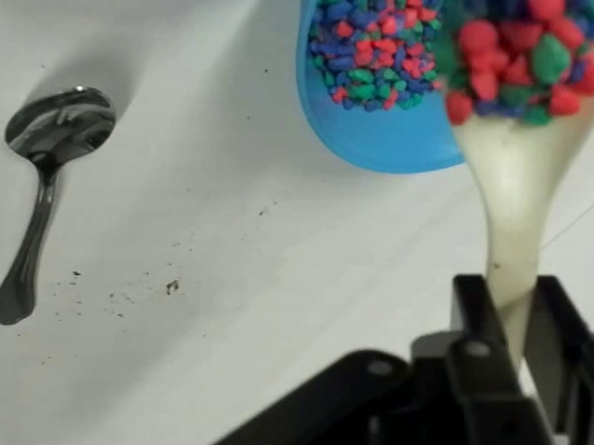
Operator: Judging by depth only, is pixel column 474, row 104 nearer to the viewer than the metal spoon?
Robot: Yes.
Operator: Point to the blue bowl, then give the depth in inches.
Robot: column 388, row 146, 13.0 inches
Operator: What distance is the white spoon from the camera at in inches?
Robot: ~5.8 inches.
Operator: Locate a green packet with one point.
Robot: Not found.
